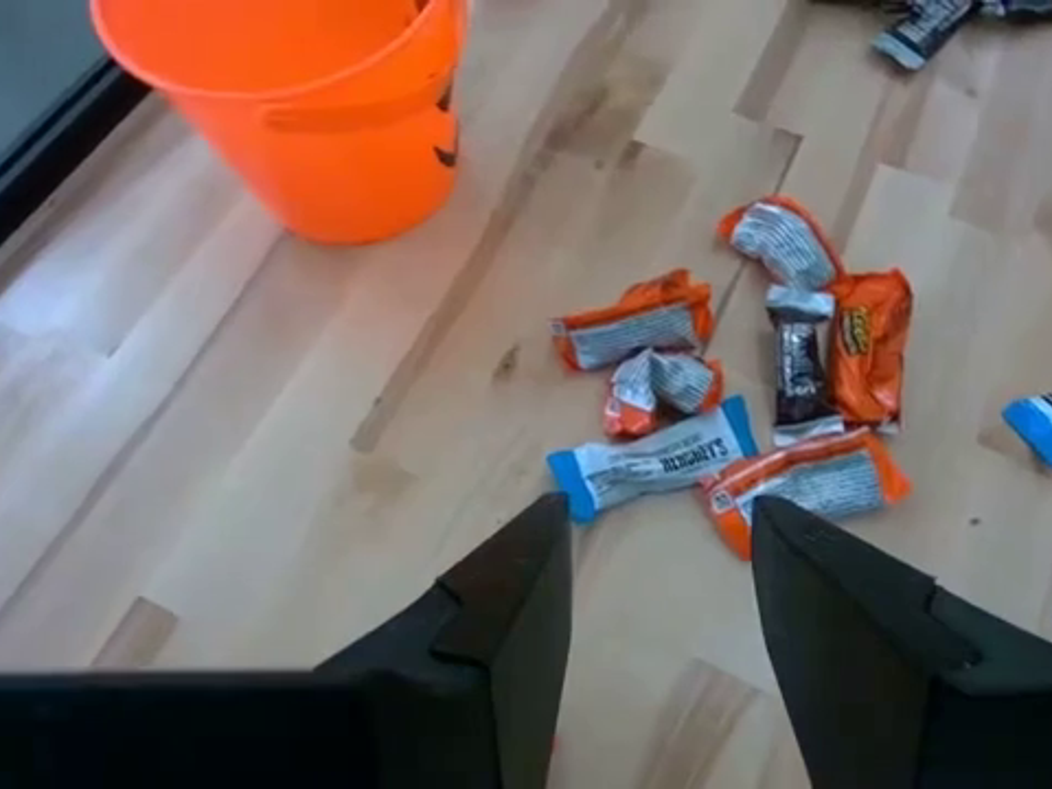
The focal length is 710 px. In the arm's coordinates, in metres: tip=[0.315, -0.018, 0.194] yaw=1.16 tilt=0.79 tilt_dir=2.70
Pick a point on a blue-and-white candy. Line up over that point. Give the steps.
Blue-and-white candy: pixel (656, 459)
Where the gripper would land: (612, 657)
Offset right in the picture: about 0.019 m
Offset up in the picture: about 0.080 m
Picture right, in the arm's axes = (cos(yaw), sin(yaw)) = (cos(1.16), sin(1.16)) = (0.399, 0.917)
Picture up, in the arm's axes = (-sin(yaw), cos(yaw)) = (-0.917, 0.399)
Move = offset right * picture right + offset up * picture up = 0.019 * (0.399, 0.917) + 0.080 * (-0.917, 0.399) = (-0.066, 0.049) m
Target = tip + move = (0.315, -0.018) + (-0.066, 0.049) = (0.249, 0.031) m
Length of the move = sqrt((-0.066)^2 + 0.049^2) = 0.082 m
Lined up to begin with (within 0.02 m)? 0.082 >= 0.02, so no
